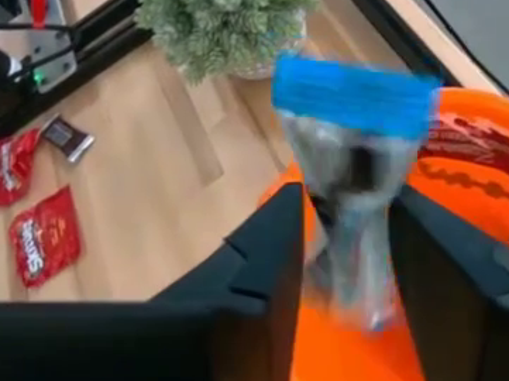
How much approach distance remains between the fingertips and the red candy at pixel (x=45, y=237), in inches? 10.8 inches
lateral delta fingertips to the red candy at pixel (x=45, y=237)
I need it in inches. left: 10.5 inches
Q: how far are the fingertips from the light blue-and-white candy bar at pixel (x=348, y=186), in inches? 0.5 inches
In the image, to point at the red candy at pixel (x=45, y=237), up or down for the end effector? down
